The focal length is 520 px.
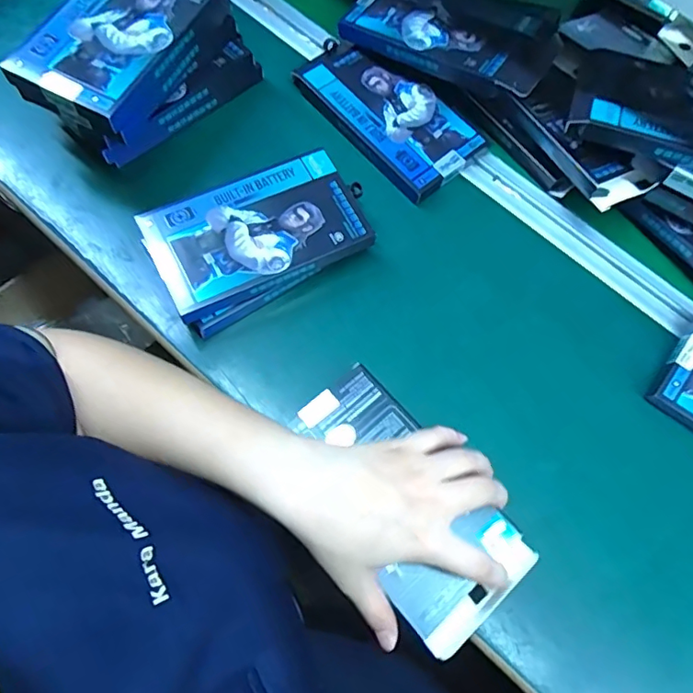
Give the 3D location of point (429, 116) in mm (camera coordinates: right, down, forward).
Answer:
(78, -215, 487)

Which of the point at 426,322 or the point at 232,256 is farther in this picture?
the point at 426,322

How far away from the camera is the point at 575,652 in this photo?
353mm

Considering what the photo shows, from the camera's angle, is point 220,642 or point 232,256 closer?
point 220,642

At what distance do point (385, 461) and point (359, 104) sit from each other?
335 millimetres

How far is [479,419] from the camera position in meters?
0.417

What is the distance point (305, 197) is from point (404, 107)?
0.490 ft

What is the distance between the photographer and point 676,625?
364 millimetres

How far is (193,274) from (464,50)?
1.012 feet

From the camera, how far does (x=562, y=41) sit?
18.16 inches

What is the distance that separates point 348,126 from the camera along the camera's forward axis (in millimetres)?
478

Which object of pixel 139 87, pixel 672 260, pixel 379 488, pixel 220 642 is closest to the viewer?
pixel 220 642

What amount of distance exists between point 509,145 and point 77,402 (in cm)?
42.8

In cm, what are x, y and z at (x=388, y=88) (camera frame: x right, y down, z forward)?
(4.0, -24.4, 49.4)

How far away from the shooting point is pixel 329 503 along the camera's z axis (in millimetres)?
308

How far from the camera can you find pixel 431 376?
0.425 m

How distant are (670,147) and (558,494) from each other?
0.920 feet

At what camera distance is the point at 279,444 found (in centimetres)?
31.7

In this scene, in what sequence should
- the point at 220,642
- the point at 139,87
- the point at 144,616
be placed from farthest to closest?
the point at 139,87 → the point at 220,642 → the point at 144,616

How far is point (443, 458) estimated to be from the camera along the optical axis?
35.1 centimetres

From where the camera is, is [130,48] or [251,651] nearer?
[251,651]

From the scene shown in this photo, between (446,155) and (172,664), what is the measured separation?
42.9cm

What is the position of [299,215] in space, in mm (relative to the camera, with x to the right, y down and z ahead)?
(-38, -104, 416)
